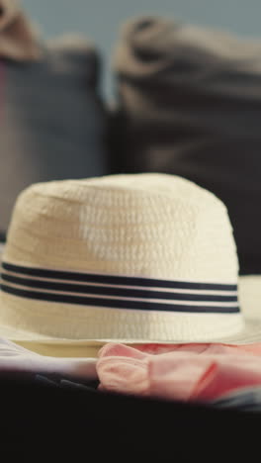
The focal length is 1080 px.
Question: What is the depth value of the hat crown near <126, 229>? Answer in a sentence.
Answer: Relative to the camera, the hat crown near <126, 229> sits at a depth of 0.844 meters.

